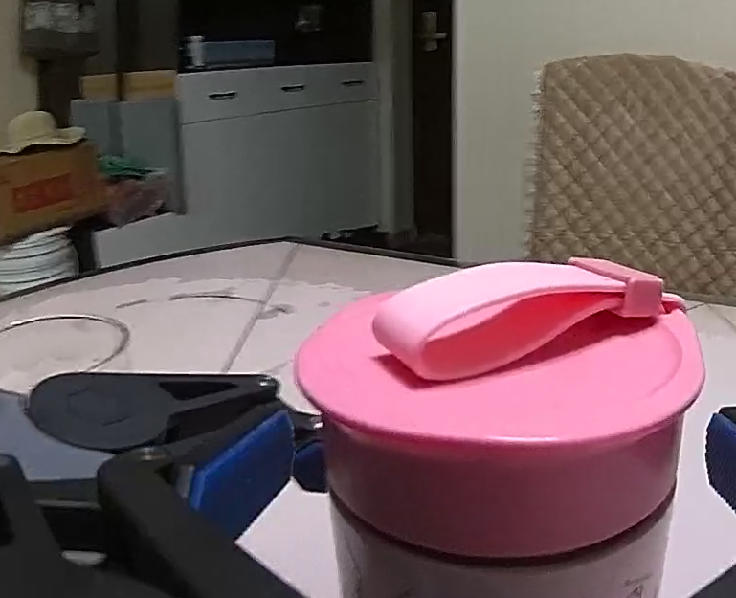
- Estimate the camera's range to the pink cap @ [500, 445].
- 0.12 m
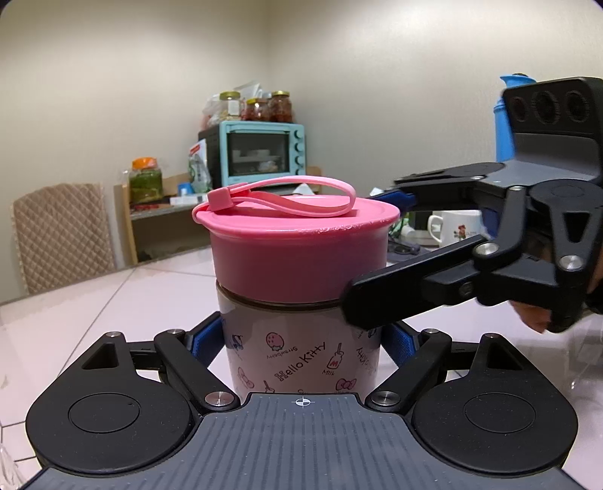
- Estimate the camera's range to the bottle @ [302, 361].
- 0.10 m
